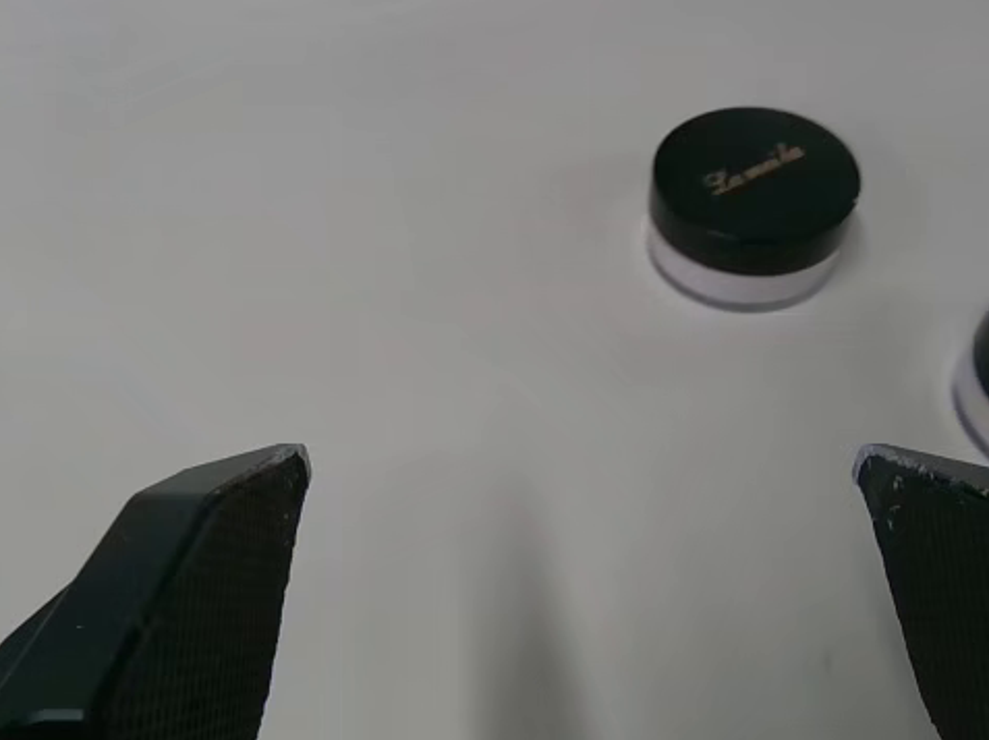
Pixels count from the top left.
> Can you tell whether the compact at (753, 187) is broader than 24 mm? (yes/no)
Yes.
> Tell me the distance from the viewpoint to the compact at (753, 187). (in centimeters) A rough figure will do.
Looks like 20 cm.
